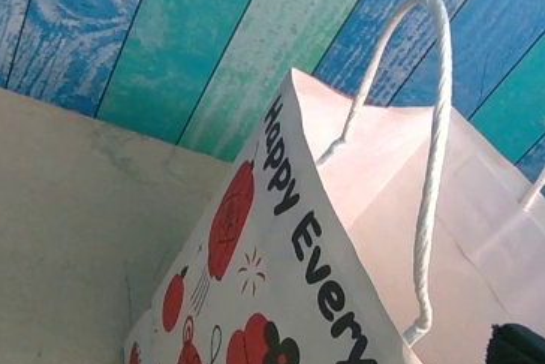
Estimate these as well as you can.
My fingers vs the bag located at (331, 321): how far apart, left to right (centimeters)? right 4.0 cm
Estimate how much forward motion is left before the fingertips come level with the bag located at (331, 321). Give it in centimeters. 8.4 cm
